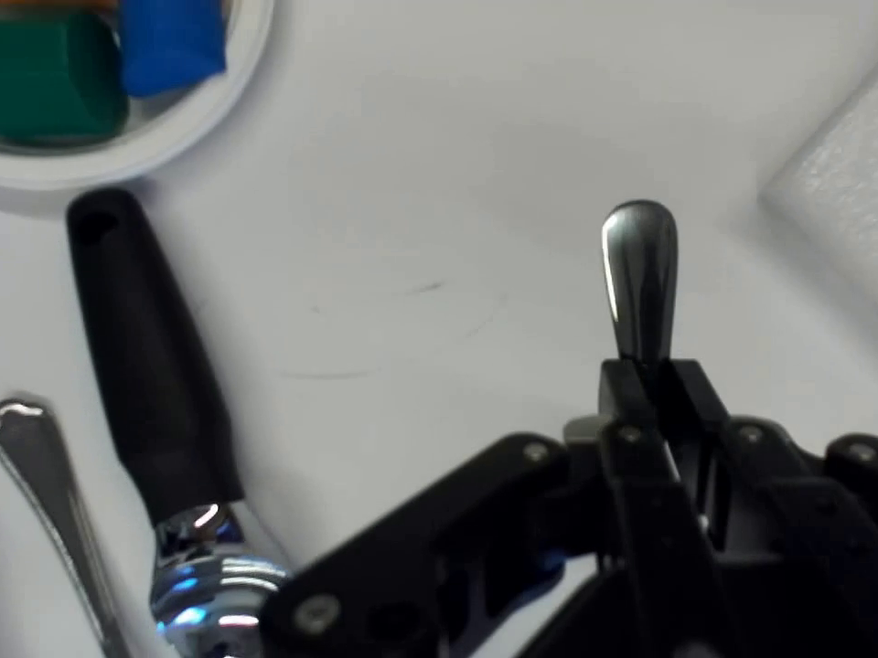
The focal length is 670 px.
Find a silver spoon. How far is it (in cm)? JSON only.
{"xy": [640, 265], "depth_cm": 17.1}
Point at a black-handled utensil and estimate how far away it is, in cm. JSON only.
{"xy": [147, 355], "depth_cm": 22.5}
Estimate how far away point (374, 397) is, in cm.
25.6
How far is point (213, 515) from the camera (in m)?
0.222
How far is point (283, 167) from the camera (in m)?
0.253
